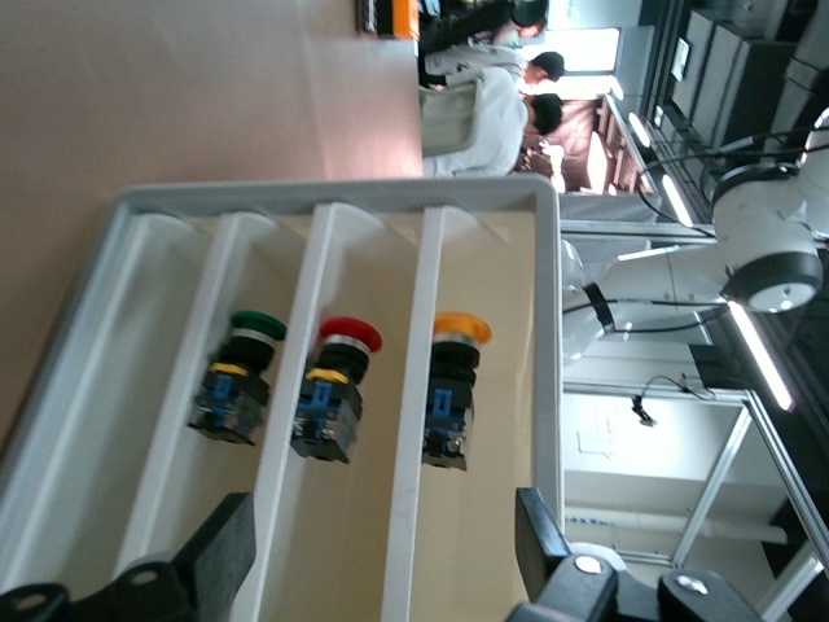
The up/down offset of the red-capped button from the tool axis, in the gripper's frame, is 4 cm up.
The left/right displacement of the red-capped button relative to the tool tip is 3 cm left.
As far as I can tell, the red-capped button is 29 cm from the camera.
